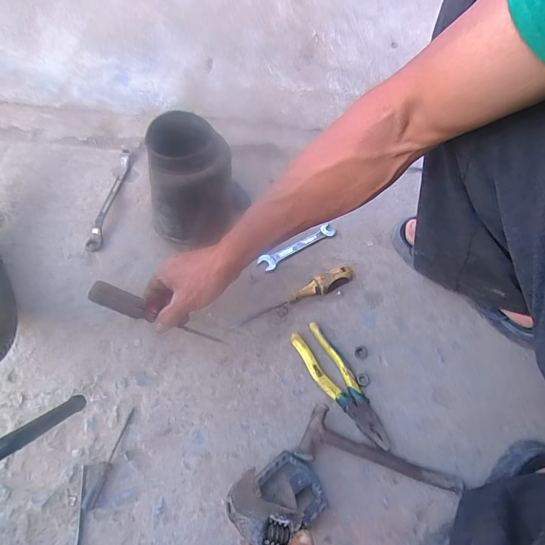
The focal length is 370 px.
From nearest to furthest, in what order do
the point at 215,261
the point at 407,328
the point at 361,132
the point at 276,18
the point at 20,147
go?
the point at 361,132 → the point at 215,261 → the point at 407,328 → the point at 20,147 → the point at 276,18

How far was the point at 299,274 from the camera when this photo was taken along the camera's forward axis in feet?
2.050

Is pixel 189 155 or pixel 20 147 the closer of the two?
pixel 189 155

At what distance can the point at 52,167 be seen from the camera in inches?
27.44

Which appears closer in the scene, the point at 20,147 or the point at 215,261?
the point at 215,261

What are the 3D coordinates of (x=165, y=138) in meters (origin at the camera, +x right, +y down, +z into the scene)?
(-0.148, -0.184, 0.506)

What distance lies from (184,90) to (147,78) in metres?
0.082

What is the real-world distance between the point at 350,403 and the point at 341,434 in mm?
46

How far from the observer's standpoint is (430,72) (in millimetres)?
298

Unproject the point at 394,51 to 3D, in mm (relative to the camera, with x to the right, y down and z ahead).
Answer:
(258, -465, 774)

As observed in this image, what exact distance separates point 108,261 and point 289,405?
375mm

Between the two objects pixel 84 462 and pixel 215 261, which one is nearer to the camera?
pixel 215 261

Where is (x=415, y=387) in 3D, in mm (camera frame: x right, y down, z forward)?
(214, 173, 550)

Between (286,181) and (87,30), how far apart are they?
68.1 centimetres

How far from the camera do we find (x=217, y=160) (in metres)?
0.533

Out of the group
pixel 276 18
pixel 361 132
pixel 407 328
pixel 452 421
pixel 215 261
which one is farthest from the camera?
pixel 276 18

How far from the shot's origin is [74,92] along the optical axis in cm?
76.0

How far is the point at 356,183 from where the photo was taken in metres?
0.386

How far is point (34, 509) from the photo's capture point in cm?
45.7

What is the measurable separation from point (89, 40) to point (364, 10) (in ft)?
1.917

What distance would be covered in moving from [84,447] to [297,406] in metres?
0.291

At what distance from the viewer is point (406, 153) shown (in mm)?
367

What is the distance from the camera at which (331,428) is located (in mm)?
499
